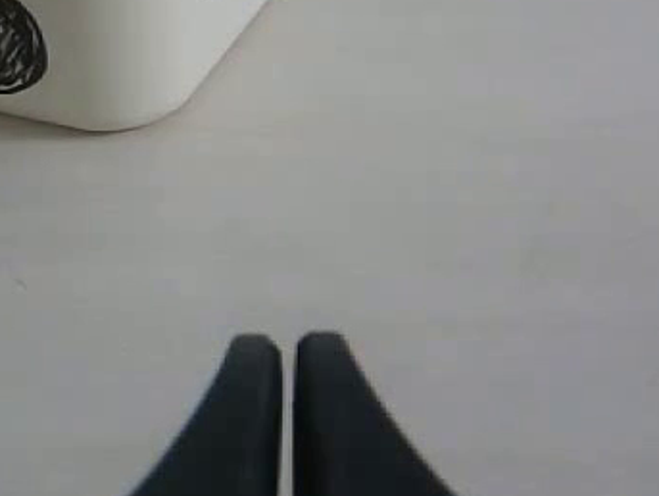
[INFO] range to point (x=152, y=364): 35 centimeters
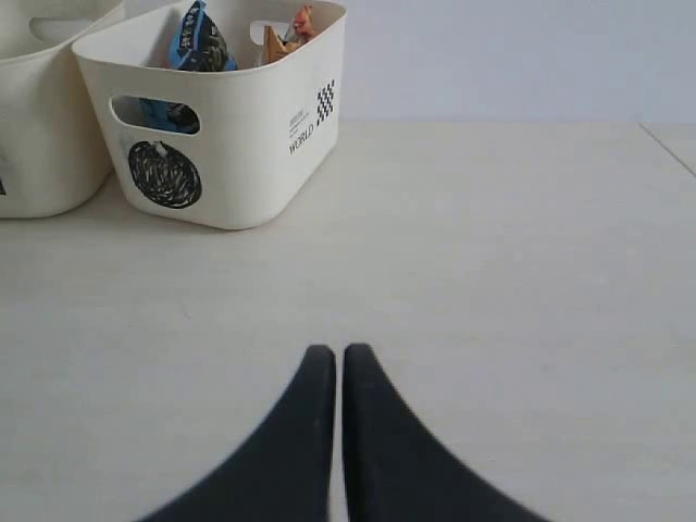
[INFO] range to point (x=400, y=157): 59 centimeters
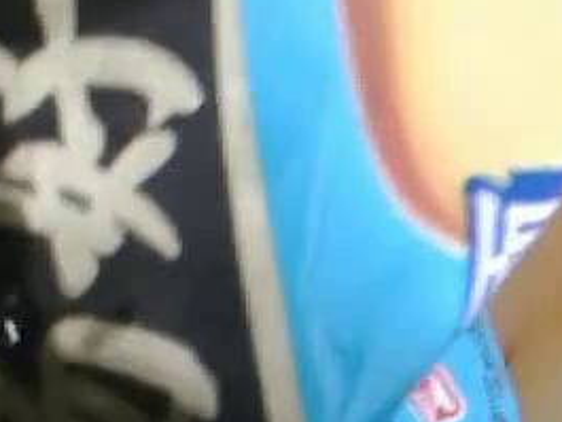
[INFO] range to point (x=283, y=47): 10 centimeters
